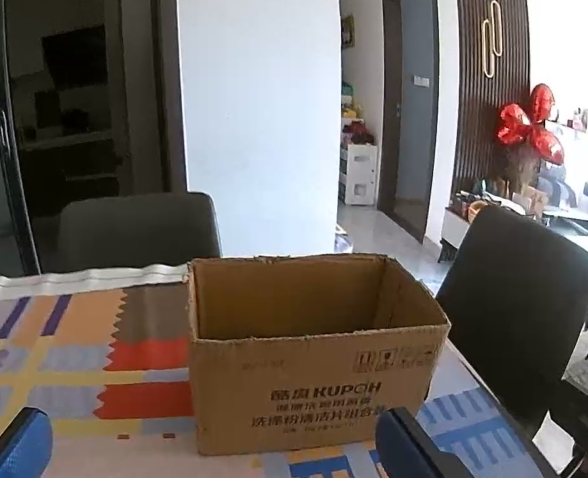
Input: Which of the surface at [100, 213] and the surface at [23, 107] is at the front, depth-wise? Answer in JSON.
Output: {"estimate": "surface at [100, 213]"}
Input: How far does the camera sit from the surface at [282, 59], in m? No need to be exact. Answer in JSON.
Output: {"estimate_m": 1.4}
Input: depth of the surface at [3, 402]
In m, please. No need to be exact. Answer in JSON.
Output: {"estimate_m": 0.4}
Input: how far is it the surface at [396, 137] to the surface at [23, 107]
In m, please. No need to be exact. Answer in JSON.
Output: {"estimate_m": 3.5}
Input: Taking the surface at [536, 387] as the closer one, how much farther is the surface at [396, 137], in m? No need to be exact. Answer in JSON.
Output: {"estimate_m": 2.9}
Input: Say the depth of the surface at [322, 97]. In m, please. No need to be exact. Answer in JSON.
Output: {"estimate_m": 1.4}
